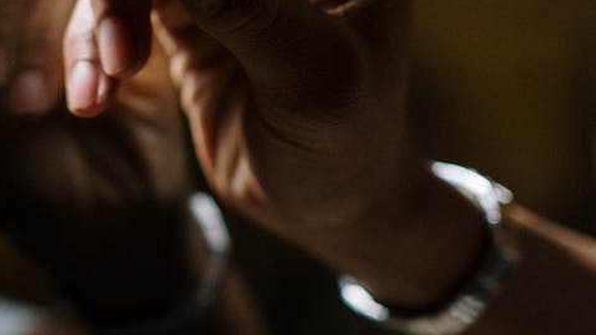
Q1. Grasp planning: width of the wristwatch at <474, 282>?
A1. 5.4 centimeters

